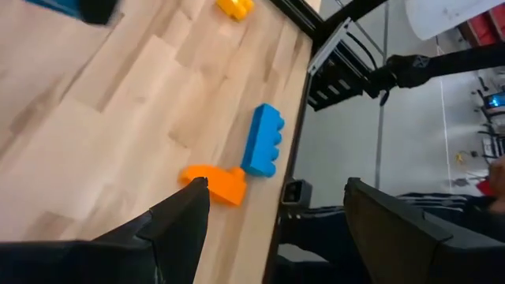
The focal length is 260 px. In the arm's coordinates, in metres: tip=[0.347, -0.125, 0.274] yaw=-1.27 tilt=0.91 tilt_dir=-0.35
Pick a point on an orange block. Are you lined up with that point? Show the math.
Orange block: pixel (226, 181)
Going straight down, the gripper lands at: (125, 216)
Gap right in the image ≈ 0.124 m
Gap up in the image ≈ 0.055 m
Image right, in the arm's axes = (cos(yaw), sin(yaw)) = (cos(-1.27), sin(-1.27)) = (0.296, -0.955)
Image up, in the arm's axes = (-sin(yaw), cos(yaw)) = (0.955, 0.296)
Move = gap right × image right + gap up × image up = 0.124 × (0.296, -0.955) + 0.055 × (0.955, 0.296) = (0.089, -0.102) m
Goal = tip + move = (0.347, -0.125) + (0.089, -0.102) = (0.436, -0.227) m
Length of the move = √(0.089² + (-0.102)²) = 0.135 m
Lined up (within 0.02 m)? 0.135 ≥ 0.02, so no
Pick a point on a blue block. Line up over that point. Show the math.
Blue block: pixel (267, 125)
Going straight down, the gripper lands at: (125, 216)
Gap right in the image ≈ 0.202 m
Gap up in the image ≈ 0.165 m
Image right, in the arm's axes = (cos(yaw), sin(yaw)) = (cos(-1.27), sin(-1.27)) = (0.296, -0.955)
Image up, in the arm's axes = (-sin(yaw), cos(yaw)) = (0.955, 0.296)
Move = gap right × image right + gap up × image up = 0.202 × (0.296, -0.955) + 0.165 × (0.955, 0.296) = (0.217, -0.144) m
Goal = tip + move = (0.347, -0.125) + (0.217, -0.144) = (0.564, -0.269) m
Length of the move = √(0.217² + (-0.144)²) = 0.260 m
Lined up before moving (within 0.02 m)? 0.260 ≥ 0.02, so no
